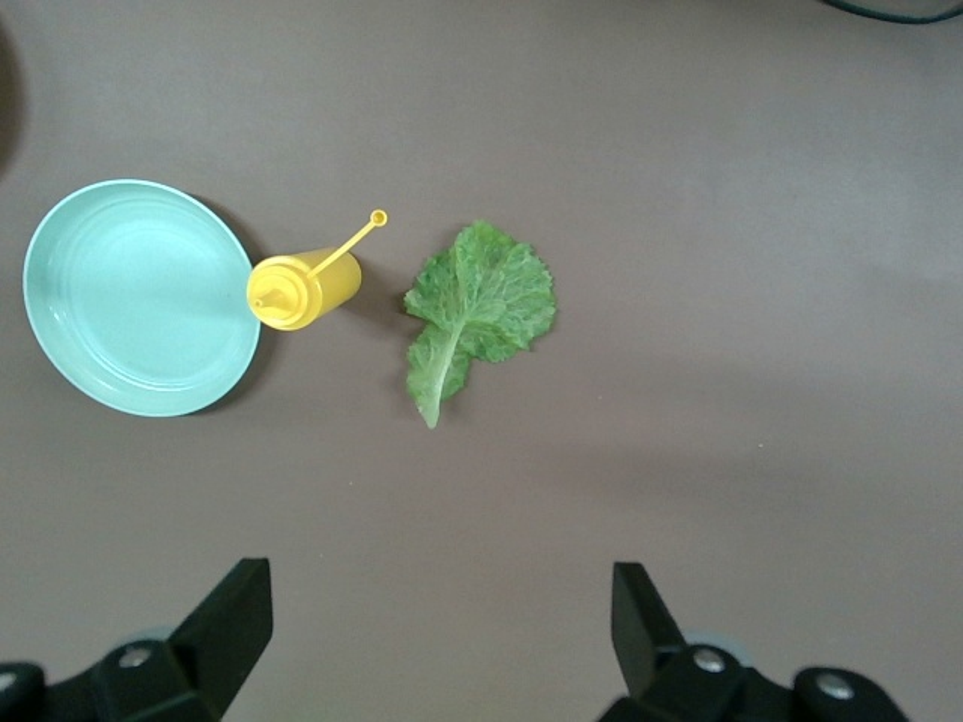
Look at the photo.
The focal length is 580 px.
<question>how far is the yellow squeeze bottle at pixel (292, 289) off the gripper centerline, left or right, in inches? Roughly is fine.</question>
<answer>left by 4 inches</answer>
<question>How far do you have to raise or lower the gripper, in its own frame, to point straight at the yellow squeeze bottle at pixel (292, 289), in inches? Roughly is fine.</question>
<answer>up by 3 inches</answer>
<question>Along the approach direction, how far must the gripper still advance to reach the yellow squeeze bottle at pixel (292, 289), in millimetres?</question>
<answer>201 millimetres</answer>
